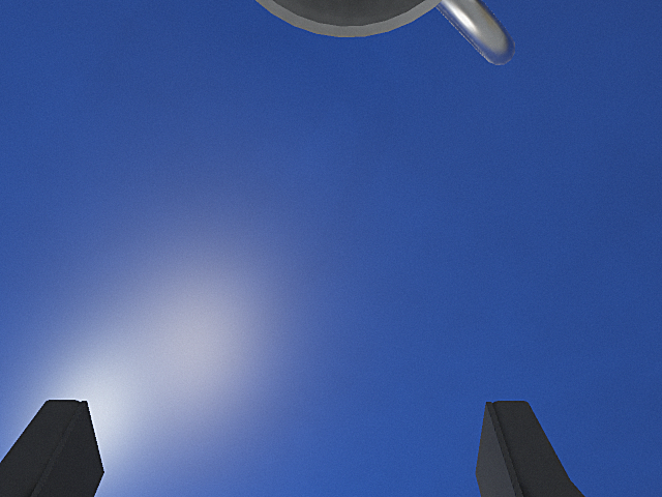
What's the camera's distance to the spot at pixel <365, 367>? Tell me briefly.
It's 341 millimetres away.
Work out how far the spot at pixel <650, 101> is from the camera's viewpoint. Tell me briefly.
Close to 270 millimetres.
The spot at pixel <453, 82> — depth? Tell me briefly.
268 millimetres or so.
